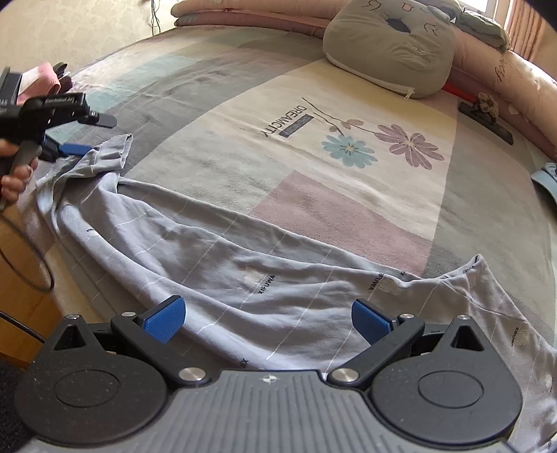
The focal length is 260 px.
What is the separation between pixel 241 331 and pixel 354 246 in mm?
125

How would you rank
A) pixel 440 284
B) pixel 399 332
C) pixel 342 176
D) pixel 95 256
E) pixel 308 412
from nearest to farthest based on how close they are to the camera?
pixel 308 412
pixel 399 332
pixel 440 284
pixel 95 256
pixel 342 176

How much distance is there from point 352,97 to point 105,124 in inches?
15.59

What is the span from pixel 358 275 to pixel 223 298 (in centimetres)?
10.9

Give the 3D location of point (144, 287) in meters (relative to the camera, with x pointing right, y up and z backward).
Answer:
(-0.106, -0.039, -0.196)

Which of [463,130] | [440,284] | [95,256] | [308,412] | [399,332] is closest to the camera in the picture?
[308,412]

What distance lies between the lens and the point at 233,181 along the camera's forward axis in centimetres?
27.2

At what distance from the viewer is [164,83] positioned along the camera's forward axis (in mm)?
435

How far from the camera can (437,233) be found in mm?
238

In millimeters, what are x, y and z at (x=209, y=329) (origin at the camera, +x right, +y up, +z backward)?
(-46, -67, -185)

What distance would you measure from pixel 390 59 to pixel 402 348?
1.844 feet

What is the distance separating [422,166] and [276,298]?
27.1 centimetres

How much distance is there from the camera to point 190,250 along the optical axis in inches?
8.73

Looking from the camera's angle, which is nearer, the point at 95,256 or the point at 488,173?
the point at 95,256

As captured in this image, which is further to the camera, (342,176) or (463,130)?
(463,130)

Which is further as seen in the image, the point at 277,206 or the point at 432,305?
the point at 277,206

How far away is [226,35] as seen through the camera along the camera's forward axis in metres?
0.654

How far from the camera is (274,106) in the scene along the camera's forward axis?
36.3 cm

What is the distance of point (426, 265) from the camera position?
0.217 metres

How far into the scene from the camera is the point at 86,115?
0.214 meters

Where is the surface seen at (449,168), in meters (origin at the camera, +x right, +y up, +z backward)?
(0.262, 0.105, -0.302)

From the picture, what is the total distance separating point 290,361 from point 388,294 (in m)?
0.096

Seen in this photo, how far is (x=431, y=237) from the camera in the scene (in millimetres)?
235
